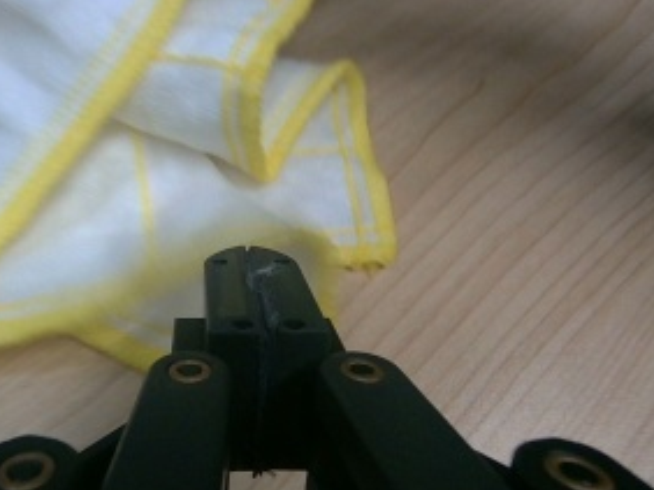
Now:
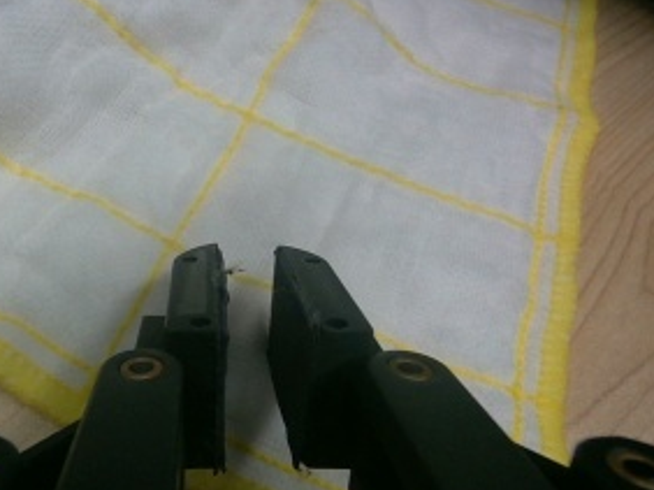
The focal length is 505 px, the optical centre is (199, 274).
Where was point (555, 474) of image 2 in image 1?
on the gripper
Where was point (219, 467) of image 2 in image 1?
on the gripper
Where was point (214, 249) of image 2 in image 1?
on the gripper
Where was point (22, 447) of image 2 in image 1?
on the gripper
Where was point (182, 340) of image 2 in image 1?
on the gripper
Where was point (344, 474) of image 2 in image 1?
on the gripper
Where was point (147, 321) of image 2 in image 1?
on the gripper
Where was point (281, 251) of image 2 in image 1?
on the gripper
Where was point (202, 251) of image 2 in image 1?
on the gripper
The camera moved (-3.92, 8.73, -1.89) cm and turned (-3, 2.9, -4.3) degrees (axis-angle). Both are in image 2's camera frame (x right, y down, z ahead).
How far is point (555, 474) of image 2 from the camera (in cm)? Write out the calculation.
Same point in image 1: it moves with the camera, so can't triangulate
Depth ≈ 6.0 cm
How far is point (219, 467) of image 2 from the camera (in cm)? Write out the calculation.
Same point in image 1: it moves with the camera, so can't triangulate
Depth ≈ 7.8 cm
